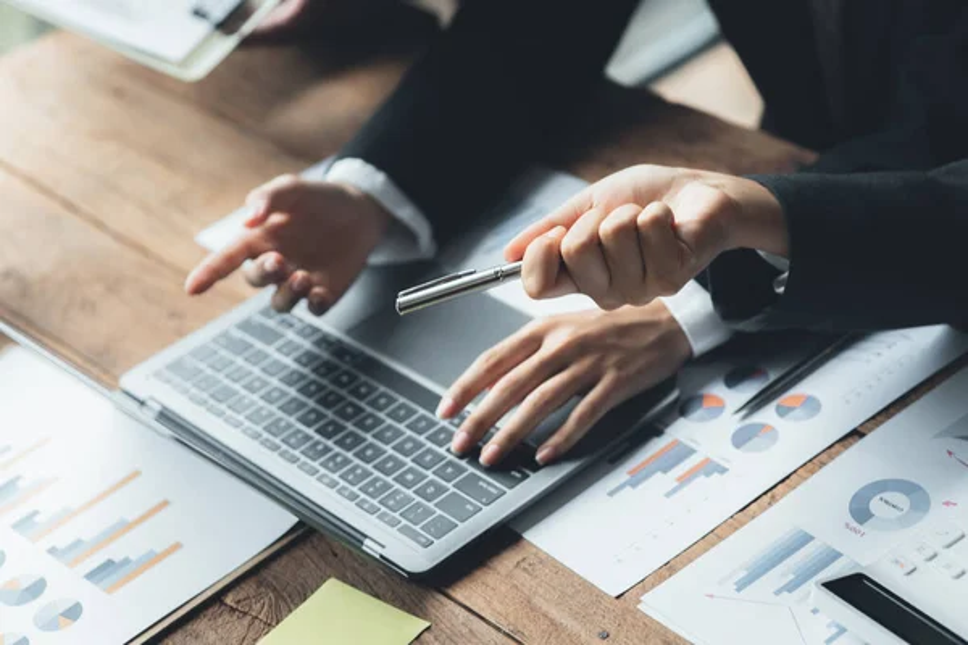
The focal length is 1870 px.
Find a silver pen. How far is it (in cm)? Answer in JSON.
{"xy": [454, 287], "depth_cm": 95.2}
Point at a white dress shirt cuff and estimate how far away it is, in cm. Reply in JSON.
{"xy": [397, 203], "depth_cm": 119.2}
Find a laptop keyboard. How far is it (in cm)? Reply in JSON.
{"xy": [341, 421], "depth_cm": 103.5}
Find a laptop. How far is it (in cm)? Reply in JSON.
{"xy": [358, 418], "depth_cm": 103.5}
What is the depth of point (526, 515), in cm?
97.8
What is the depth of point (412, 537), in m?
0.95
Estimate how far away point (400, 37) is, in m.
1.38
